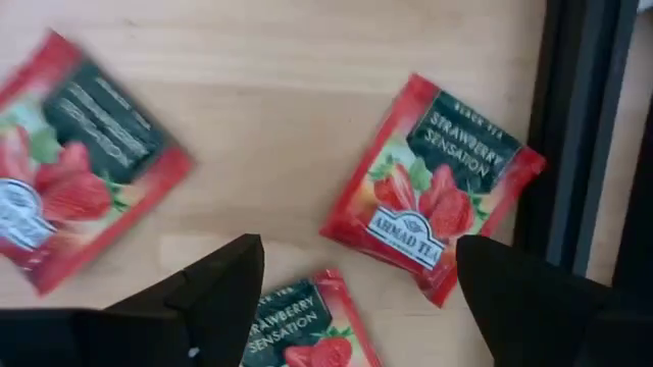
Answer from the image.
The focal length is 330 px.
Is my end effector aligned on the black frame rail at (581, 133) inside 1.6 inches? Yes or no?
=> No
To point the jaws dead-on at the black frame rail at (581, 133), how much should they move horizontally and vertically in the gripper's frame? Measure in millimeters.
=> 89 millimeters to the right / 30 millimeters up
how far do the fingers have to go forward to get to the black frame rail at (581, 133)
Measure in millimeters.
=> 33 millimeters
